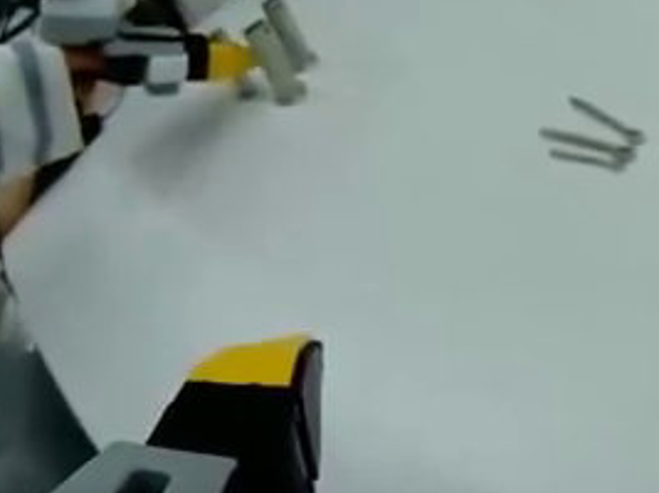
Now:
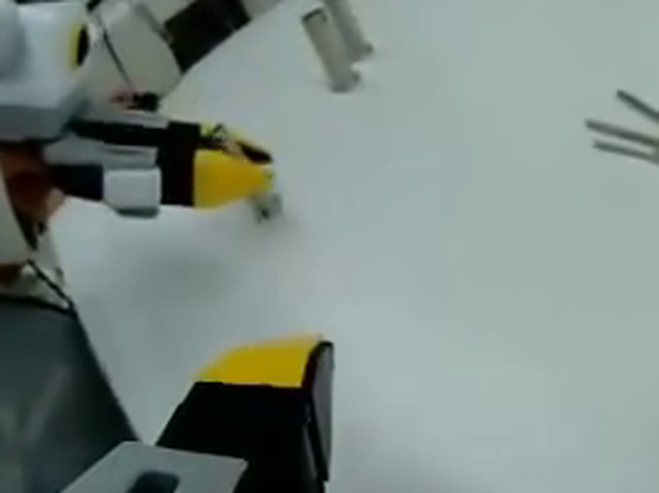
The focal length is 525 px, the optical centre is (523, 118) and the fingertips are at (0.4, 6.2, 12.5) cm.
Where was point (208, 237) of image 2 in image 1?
[161, 254]
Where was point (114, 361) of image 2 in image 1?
[75, 384]
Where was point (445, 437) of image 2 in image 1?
[429, 447]
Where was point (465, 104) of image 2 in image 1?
[415, 115]
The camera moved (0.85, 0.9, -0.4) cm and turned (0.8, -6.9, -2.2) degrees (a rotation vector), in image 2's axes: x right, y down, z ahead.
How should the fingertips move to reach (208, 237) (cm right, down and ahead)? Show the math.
In image 1: (161, 254)
Lens distortion: too large to triangulate
Depth by eye ≈ 28.3 cm
Right of the camera ≈ -20.0 cm
Down from the camera ≈ 7.6 cm
From the fingertips = (right, down, depth) - fingertips = (-20.0, 7.6, 28.3) - (0.4, 6.2, 12.5) = (-20.4, 1.4, 15.8) cm
Between the fingers? no
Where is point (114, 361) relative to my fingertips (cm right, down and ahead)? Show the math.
In image 1: (75, 384)
Lens distortion: too large to triangulate
Depth by eye ≈ 21.1 cm
Right of the camera ≈ -23.9 cm
Down from the camera ≈ 14.2 cm
From the fingertips = (right, down, depth) - fingertips = (-23.9, 14.2, 21.1) - (0.4, 6.2, 12.5) = (-24.3, 8.0, 8.6) cm
Between the fingers? no
